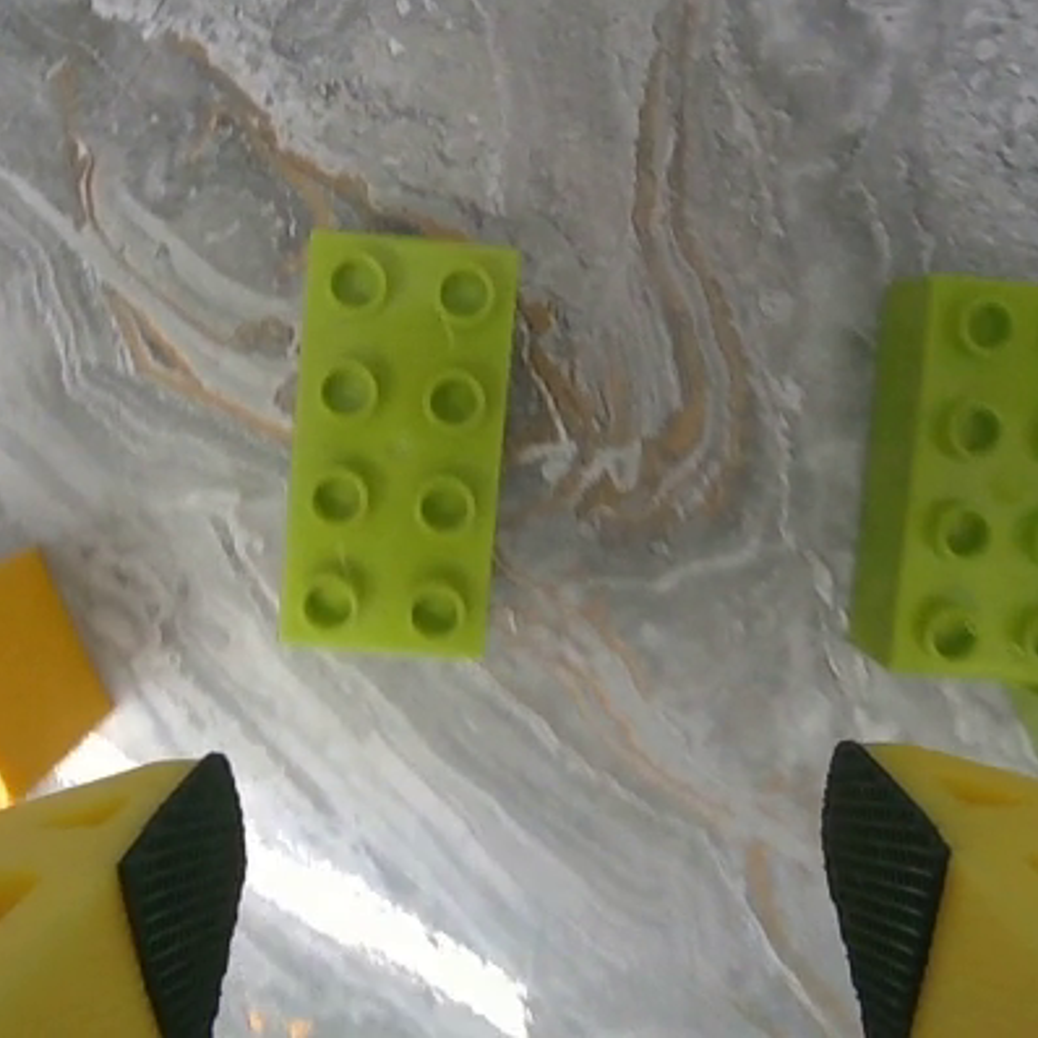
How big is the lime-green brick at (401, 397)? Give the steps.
Physical size ≈ 6.3 cm
Edges: (380, 650), (415, 237)
Size in the image = √((415 - 380)² + (650 - 237)²) = 414 px
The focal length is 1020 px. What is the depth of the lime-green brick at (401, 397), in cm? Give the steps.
Depth = focal length × physical size / size in the image = 1020 × 6.3 / 414 = 15.5 cm
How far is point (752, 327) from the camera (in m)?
0.176
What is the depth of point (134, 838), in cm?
7.3
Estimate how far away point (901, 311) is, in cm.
16.9
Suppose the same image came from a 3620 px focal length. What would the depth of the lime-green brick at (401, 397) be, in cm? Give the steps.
Depth = focal length × physical size / size in the image = 3620 × 6.3 / 414 = 55.1 cm
